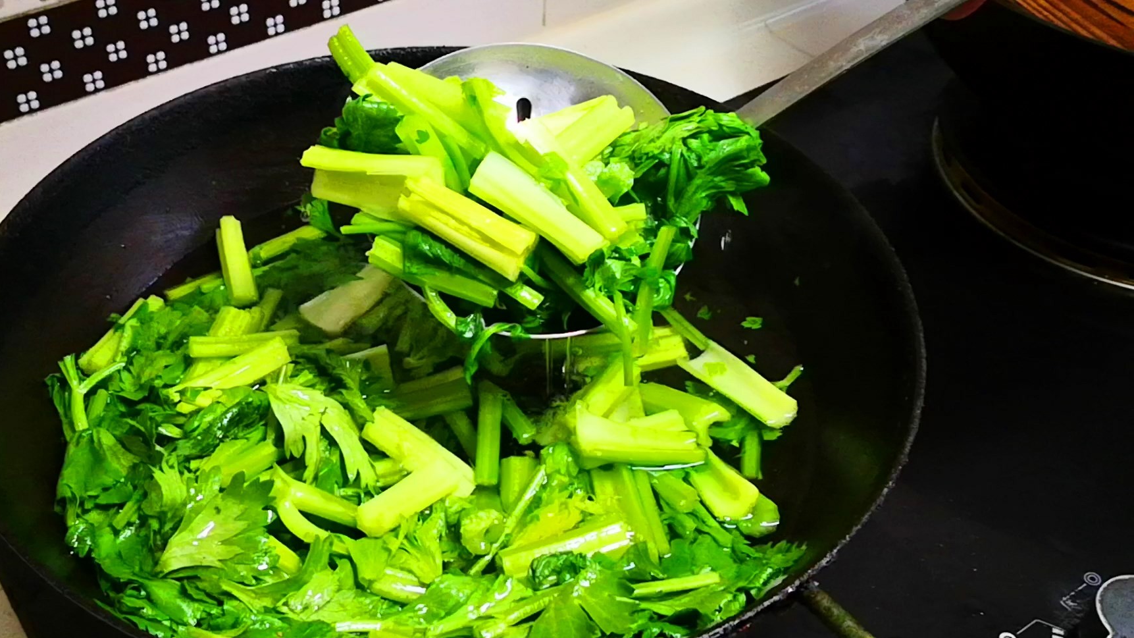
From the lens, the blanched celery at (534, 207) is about 45.8cm away.
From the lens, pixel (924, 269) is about 59.7cm away.
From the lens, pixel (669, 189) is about 48.6cm away.
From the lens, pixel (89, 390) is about 52.1cm away.
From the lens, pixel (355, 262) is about 58.4cm away.
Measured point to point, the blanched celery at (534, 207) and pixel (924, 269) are 21.3cm apart.
